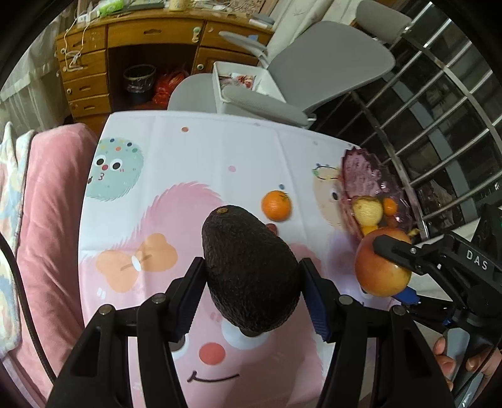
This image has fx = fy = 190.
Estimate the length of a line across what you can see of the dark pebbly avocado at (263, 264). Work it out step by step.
True span ~ 4.6 cm
Edges: (208, 276), (295, 258)
Span in pixels = sqrt((295 - 208)**2 + (276 - 258)**2) = 89 px
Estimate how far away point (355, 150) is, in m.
0.355
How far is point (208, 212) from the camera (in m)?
0.267
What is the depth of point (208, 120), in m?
0.333
